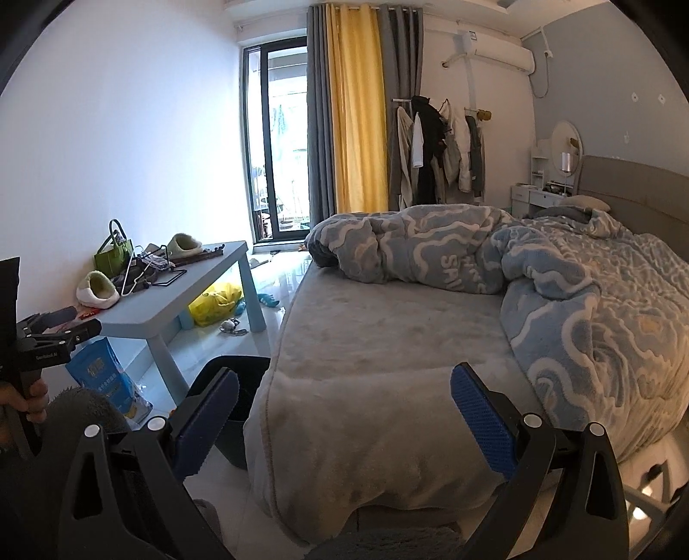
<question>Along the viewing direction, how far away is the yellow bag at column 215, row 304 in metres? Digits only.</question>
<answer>1.36</answer>
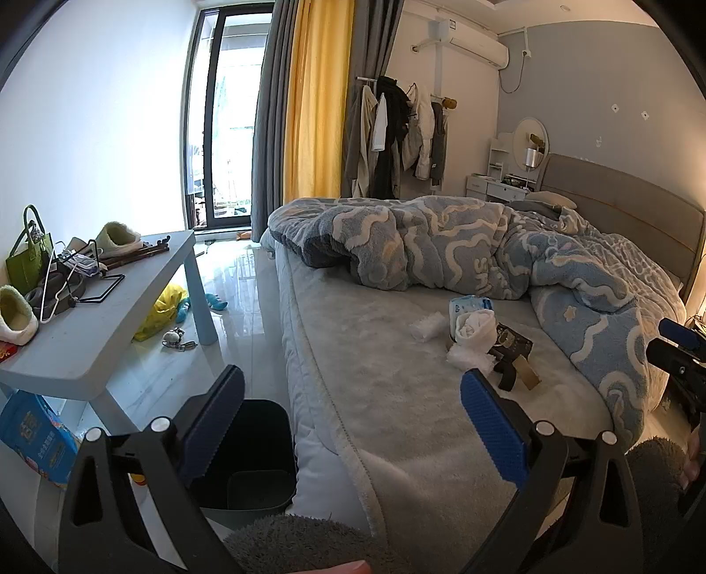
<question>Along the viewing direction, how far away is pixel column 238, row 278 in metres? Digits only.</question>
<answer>1.52</answer>
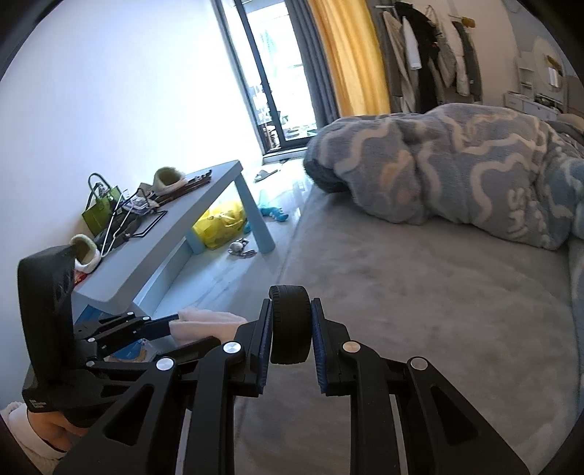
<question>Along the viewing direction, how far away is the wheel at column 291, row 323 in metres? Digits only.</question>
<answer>0.11</answer>
